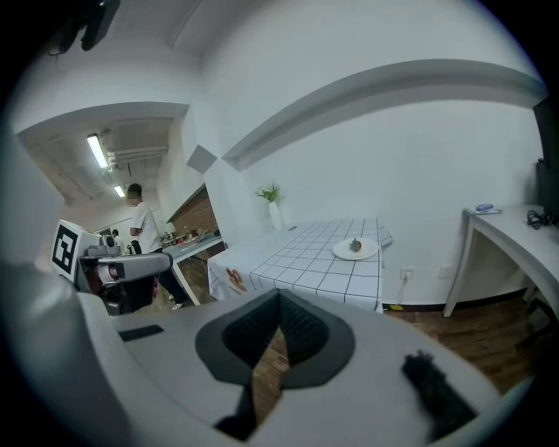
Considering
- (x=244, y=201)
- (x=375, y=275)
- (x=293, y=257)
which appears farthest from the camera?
(x=244, y=201)

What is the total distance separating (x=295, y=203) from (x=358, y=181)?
1.433 feet

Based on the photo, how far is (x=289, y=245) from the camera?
60.3cm

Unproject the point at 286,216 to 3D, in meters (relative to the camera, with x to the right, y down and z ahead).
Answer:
(0.047, -0.049, 1.001)

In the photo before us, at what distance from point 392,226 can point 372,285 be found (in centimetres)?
55.9

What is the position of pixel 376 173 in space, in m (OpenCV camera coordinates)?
(0.503, -0.258, 0.577)

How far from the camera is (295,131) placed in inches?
29.35

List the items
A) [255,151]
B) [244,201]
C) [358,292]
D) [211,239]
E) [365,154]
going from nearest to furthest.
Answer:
[358,292] < [365,154] < [255,151] < [244,201] < [211,239]

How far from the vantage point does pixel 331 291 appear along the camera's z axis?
27.5cm

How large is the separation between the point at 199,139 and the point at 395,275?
174.3 cm

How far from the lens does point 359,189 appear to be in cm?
65.9

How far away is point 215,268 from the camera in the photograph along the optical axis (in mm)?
628

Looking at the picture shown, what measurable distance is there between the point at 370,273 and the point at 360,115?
75.3 centimetres

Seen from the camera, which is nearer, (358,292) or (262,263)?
(358,292)

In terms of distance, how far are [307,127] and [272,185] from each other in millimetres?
445

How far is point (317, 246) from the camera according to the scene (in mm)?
519

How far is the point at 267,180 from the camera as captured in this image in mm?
998

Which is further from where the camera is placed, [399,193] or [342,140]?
[342,140]

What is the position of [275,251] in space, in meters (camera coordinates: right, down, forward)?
(-0.023, 0.129, 0.587)

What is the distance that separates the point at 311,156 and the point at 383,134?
420mm

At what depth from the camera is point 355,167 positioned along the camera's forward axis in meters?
0.63

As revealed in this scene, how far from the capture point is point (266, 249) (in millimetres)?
634

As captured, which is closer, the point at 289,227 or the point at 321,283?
the point at 321,283
